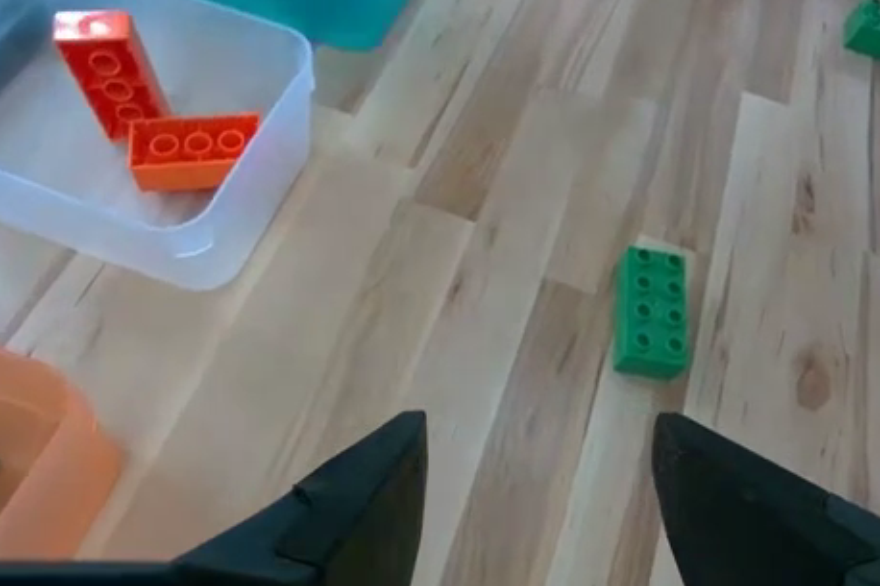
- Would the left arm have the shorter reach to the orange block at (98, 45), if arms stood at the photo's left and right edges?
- yes
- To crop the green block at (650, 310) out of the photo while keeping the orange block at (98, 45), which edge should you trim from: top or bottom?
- bottom
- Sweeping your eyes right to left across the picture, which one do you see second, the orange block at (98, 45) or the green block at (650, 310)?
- the orange block
